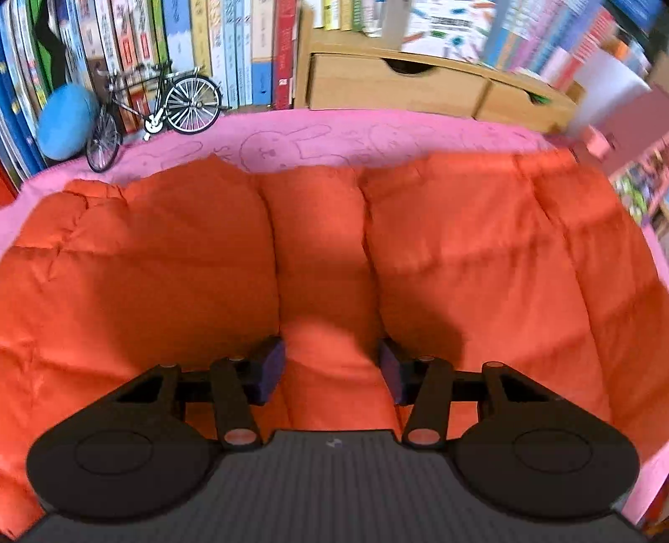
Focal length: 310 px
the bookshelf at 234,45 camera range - 245 millimetres
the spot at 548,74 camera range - 341 millimetres
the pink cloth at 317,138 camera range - 275 millimetres
